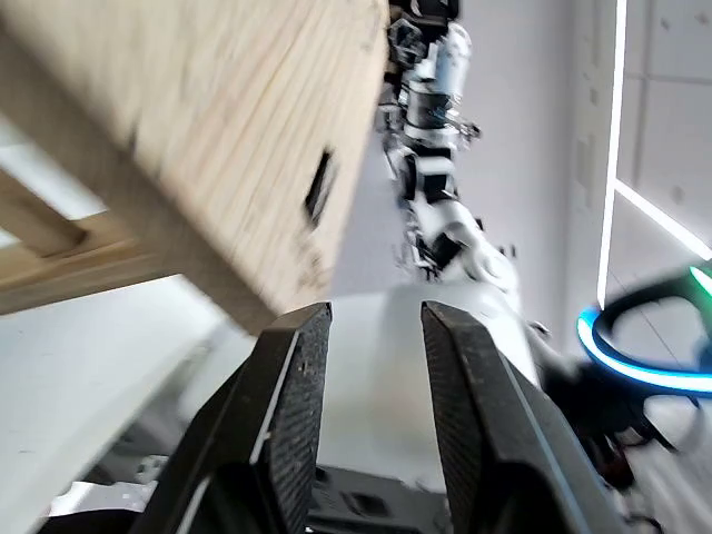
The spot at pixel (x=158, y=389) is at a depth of 32 centimeters.
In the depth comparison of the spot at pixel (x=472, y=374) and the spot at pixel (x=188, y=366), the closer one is the spot at pixel (x=472, y=374).
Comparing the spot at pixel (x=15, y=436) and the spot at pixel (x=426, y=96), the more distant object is the spot at pixel (x=426, y=96).
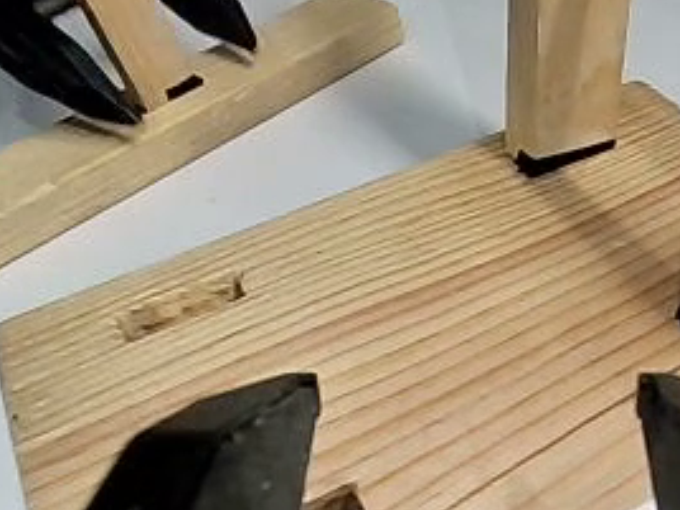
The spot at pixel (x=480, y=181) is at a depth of 24 centimeters.
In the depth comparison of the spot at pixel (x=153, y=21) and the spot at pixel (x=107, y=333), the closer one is the spot at pixel (x=107, y=333).
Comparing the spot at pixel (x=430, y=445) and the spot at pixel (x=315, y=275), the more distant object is the spot at pixel (x=315, y=275).
